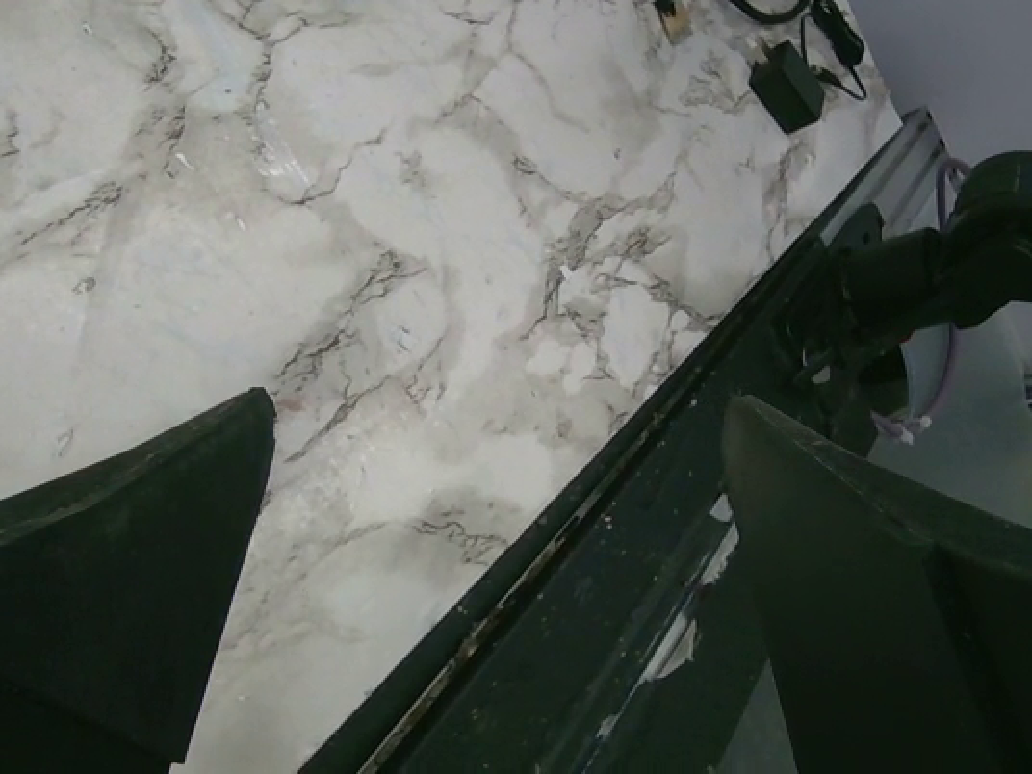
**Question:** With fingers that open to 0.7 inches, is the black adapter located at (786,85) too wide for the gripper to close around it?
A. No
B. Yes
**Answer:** B

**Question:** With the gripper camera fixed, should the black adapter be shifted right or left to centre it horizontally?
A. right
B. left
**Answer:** B

